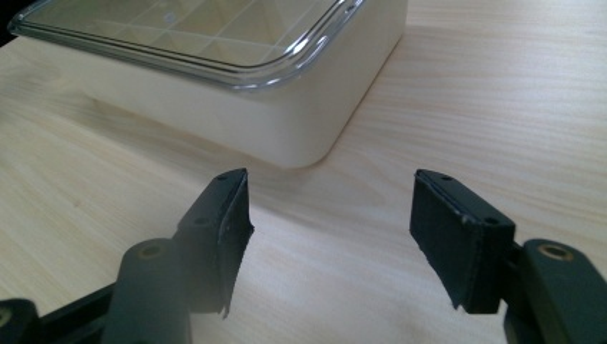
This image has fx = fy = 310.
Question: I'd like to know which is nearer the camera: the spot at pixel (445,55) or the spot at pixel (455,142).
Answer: the spot at pixel (455,142)

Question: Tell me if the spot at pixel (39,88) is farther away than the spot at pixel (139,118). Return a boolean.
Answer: true

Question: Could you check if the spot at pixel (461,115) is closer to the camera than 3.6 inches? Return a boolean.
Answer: false

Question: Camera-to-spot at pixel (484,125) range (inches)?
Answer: about 7.8 inches

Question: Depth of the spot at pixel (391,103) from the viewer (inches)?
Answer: about 8.9 inches

